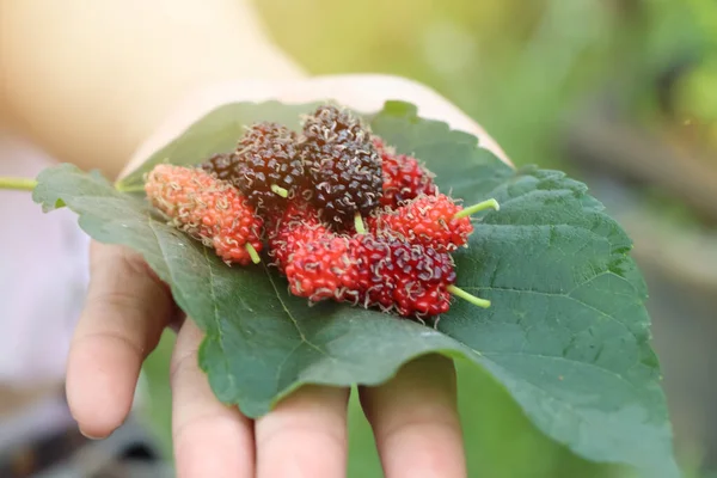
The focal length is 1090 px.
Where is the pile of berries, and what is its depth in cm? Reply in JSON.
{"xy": [326, 213], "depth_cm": 22.7}
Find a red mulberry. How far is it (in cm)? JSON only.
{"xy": [207, 210], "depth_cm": 22.2}
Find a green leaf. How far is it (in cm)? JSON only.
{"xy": [507, 264], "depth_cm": 22.1}
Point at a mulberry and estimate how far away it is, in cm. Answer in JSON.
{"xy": [341, 166], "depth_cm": 22.5}
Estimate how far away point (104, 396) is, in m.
0.198
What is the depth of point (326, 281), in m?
0.210
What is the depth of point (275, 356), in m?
0.199
